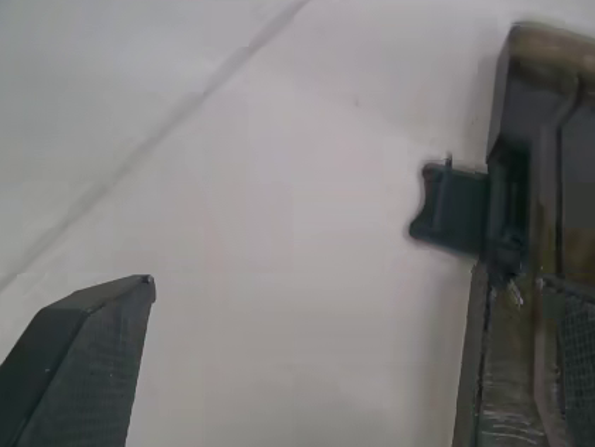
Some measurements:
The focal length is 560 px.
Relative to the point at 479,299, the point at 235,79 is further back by 5.8 centimeters.
